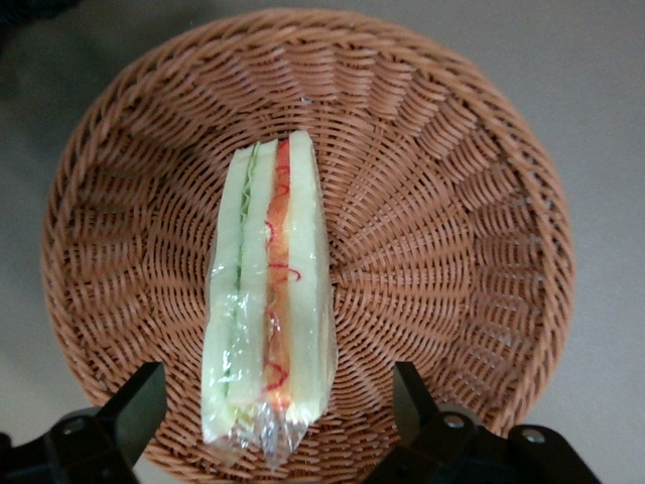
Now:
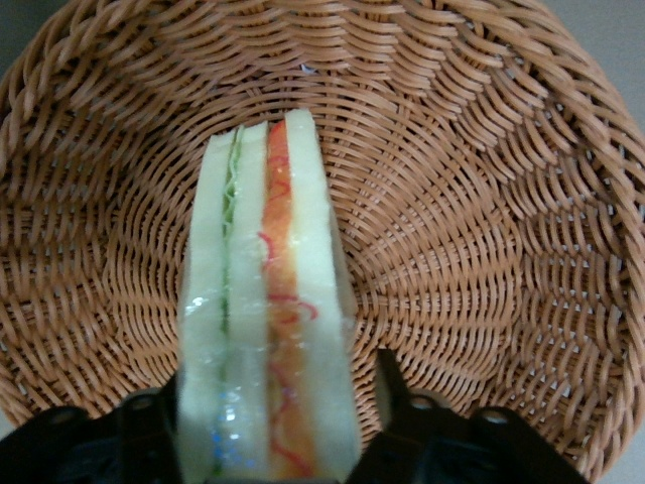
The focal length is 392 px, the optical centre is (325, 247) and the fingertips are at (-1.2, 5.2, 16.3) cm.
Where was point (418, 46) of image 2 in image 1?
[386, 85]
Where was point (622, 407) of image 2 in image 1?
[543, 348]
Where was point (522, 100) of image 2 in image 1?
[461, 123]
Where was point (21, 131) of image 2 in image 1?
[97, 151]
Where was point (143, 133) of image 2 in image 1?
[179, 150]
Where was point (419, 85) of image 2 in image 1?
[389, 111]
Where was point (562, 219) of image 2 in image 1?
[498, 209]
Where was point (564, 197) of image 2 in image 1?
[497, 192]
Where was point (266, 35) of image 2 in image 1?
[275, 78]
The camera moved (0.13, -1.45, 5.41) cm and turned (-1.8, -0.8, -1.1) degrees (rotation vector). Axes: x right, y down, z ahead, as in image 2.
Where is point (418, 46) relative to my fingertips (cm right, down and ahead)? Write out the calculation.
Same point in image 1: (386, 85)
Lens distortion: small
With the camera's turn undone = (386, 85) rotated by (1.8, 0.8, 1.1) degrees = (396, 71)
Parallax in y = 71 − 46 = 25 px
Pixels from centre = 71 − 247 = -176 px
Depth = (focal length × move down − pixels from centre × move ahead) ÷ parallax = (392 × (-1.45) − (-176) × 5.41) ÷ 25 = (-568.4 − (-952.16)) ÷ 25 = 383.76 ÷ 25 = 15.4 cm
Right of the camera = (x − centre x) × depth ÷ focal length = (418 − 325) × 15.4 ÷ 392 = 3.7 cm
Down from the camera = (y − centre y) × depth ÷ focal length = (46 − 247) × 15.4 ÷ 392 = -7.9 cm
Offset = (right, down, depth) − fingertips = (3.7, -7.9, 15.4) − (-1.2, 5.2, 16.3) = (4.9, -13.1, -0.9) cm
Between the fingers? no
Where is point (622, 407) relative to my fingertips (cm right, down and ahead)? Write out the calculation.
Same point in image 1: (543, 348)
Lens distortion: small
With the camera's turn undone = (543, 348) rotated by (1.8, 0.8, 1.1) degrees = (547, 340)
Parallax in x = 547 − 622 = -75 px
Pixels from centre = 547 − 325 = 222 px
Depth = (focal length × move right − pixels from centre × move ahead) ÷ parallax = (392 × 0.13 − 222 × 5.41) ÷ (-75) = (50.96 − 1201.02) ÷ (-75) = -1150.06 ÷ (-75) = 15.3 cm
Right of the camera = (x − centre x) × depth ÷ focal length = (622 − 325) × 15.3 ÷ 392 = 11.6 cm
Down from the camera = (y − centre y) × depth ÷ focal length = (407 − 247) × 15.3 ÷ 392 = 6.2 cm
Offset = (right, down, depth) − fingertips = (11.6, 6.2, 15.3) − (-1.2, 5.2, 16.3) = (12.8, 1.0, -1.0) cm
Between the fingers? no
